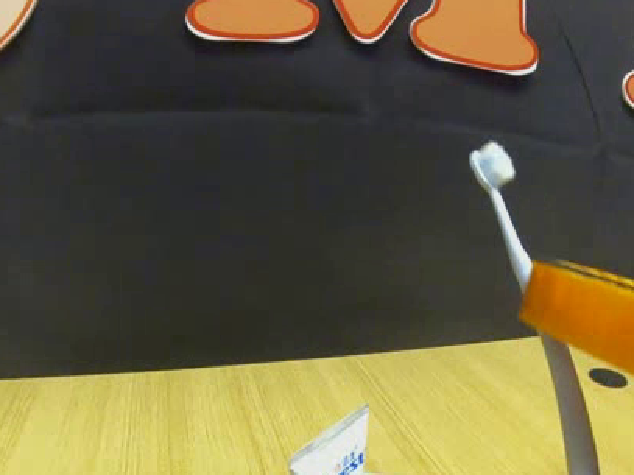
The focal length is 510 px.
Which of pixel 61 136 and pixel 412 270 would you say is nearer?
pixel 61 136

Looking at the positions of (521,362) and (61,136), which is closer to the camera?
(61,136)

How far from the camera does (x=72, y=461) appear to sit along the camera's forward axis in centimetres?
37.0

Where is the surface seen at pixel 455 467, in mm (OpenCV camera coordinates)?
(131, 232, 395)

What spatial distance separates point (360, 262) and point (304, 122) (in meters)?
0.186

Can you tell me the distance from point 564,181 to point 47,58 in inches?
23.65

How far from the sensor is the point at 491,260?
0.597 metres

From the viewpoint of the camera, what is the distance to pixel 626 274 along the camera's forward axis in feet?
2.160

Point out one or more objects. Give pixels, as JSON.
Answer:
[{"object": "toothbrush", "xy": [511, 232]}]

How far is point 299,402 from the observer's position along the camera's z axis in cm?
49.9

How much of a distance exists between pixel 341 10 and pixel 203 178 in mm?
239

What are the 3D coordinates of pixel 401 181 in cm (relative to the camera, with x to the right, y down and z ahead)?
(9.1, -7.1, 53.6)

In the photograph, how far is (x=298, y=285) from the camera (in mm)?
547

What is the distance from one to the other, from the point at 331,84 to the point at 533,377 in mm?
455

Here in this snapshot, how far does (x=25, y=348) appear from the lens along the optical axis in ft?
1.603

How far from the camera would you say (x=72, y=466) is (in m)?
0.363

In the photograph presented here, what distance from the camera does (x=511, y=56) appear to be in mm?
505
